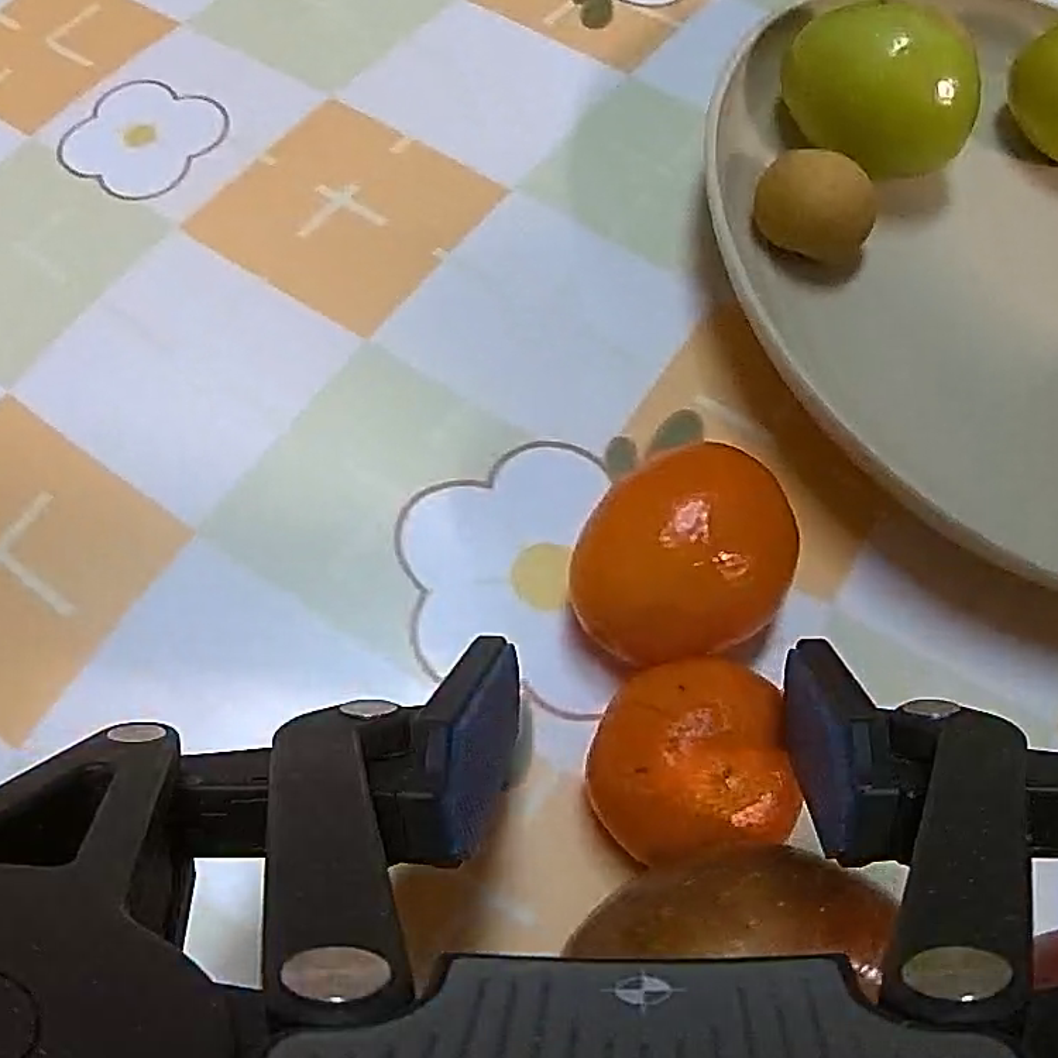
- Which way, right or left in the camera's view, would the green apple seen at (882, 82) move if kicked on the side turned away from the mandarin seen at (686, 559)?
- Left.
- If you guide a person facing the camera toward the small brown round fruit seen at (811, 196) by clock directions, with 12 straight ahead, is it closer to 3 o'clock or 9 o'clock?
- 9 o'clock.
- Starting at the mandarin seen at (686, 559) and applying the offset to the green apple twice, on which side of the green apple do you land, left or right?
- Right.
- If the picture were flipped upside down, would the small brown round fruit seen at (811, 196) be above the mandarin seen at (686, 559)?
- No.
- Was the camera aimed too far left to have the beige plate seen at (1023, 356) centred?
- Yes.
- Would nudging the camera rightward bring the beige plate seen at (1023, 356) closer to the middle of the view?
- Yes.
